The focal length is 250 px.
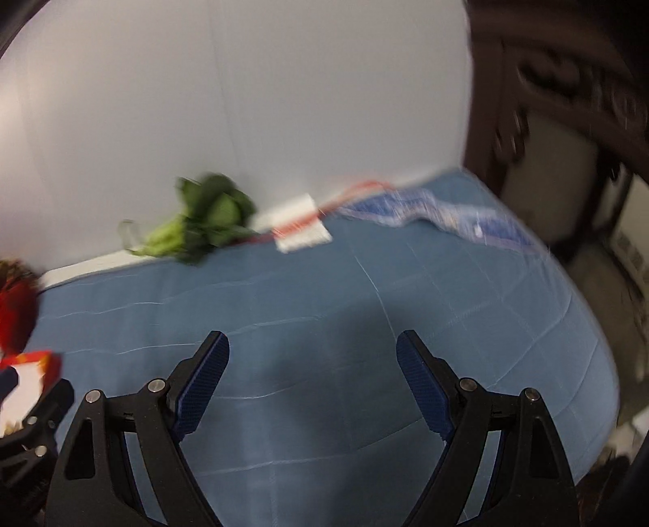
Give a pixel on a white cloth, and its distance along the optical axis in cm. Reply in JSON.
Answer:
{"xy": [302, 231], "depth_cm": 33.4}

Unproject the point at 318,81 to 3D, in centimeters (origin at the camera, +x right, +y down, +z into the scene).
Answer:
(0.9, -24.5, 26.7)

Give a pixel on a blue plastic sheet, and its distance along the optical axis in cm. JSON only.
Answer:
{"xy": [442, 219], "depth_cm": 28.8}

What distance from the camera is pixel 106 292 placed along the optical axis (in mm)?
303

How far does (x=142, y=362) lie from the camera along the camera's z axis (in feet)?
0.73

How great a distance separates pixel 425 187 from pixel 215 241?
1.044 feet

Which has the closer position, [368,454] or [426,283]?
[368,454]

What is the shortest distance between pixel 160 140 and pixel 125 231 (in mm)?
187

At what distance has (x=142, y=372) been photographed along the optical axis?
0.21m

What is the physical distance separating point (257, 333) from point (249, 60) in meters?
0.33

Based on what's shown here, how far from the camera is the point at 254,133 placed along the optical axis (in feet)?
1.00

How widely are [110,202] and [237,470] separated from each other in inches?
16.96

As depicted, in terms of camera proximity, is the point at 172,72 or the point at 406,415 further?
the point at 172,72

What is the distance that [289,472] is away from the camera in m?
0.14

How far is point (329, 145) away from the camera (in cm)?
33.7

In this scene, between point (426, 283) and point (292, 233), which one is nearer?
point (426, 283)

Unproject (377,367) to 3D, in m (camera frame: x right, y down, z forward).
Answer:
(0.056, 0.088, 0.195)

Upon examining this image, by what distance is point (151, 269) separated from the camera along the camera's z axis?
1.085 feet

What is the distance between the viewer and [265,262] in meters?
0.31
